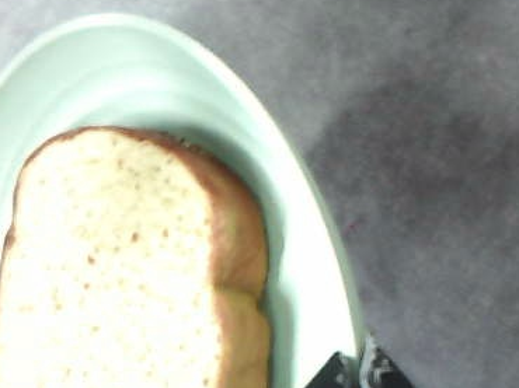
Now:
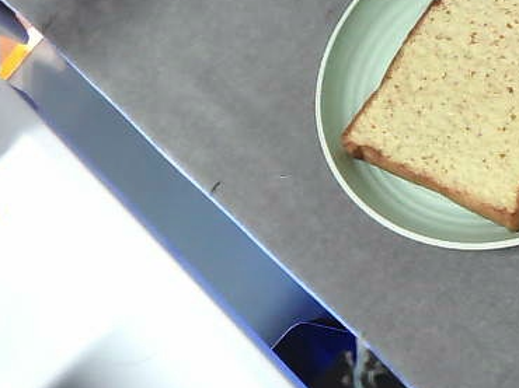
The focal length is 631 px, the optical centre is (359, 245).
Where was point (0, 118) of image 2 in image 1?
out of view
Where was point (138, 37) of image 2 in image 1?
hidden
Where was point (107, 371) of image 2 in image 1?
out of view
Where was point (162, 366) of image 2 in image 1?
out of view
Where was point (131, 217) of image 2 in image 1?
out of view
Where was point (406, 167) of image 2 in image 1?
out of view
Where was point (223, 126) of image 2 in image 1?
hidden
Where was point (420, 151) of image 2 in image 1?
out of view
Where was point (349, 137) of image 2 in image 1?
out of view
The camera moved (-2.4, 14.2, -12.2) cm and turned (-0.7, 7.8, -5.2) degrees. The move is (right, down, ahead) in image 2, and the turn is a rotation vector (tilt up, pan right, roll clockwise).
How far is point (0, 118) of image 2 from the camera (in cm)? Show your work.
Same point in image 1: out of view, so can't triangulate
Depth by eye: about 49.6 cm
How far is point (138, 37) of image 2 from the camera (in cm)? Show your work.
Same point in image 1: hidden, so can't triangulate
Depth by eye: about 47.8 cm
